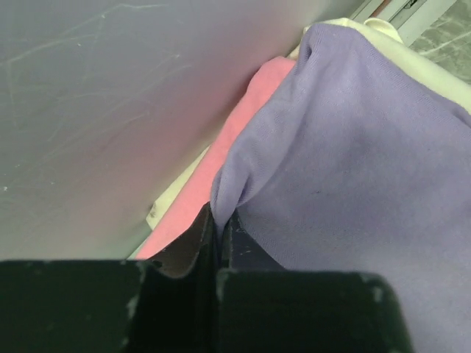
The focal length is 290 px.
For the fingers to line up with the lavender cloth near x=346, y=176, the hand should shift 2.7 in to the right.
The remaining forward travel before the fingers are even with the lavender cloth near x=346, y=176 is 0.9 in.
